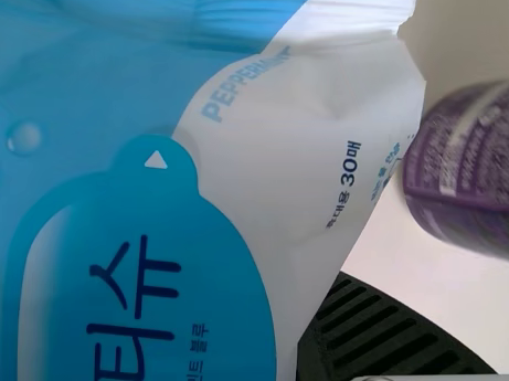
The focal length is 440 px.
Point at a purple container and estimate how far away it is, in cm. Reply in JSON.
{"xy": [487, 168], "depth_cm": 11.4}
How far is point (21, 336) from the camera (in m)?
0.068
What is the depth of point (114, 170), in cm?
6.4
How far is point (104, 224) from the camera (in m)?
0.065
